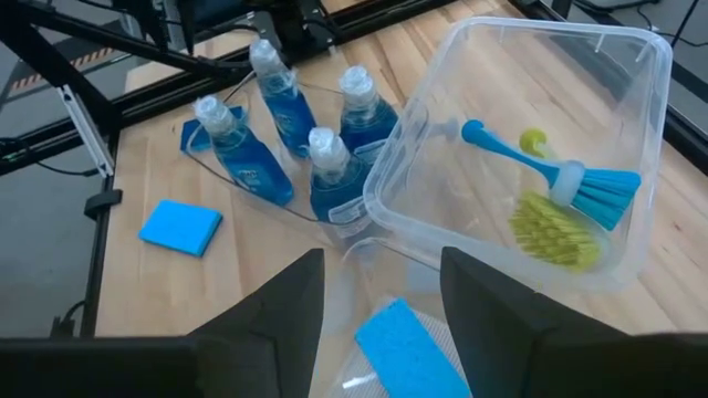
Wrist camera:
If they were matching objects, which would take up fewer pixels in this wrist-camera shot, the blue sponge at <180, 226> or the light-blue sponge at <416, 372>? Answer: the blue sponge
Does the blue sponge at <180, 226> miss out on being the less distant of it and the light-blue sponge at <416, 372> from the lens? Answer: yes
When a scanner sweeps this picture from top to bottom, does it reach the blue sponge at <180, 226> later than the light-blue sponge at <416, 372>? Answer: no
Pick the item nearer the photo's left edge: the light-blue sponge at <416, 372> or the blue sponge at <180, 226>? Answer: the blue sponge
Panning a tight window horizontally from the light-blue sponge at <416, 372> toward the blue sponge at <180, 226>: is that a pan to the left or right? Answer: left
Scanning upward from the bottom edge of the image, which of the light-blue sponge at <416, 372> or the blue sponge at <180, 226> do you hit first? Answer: the light-blue sponge
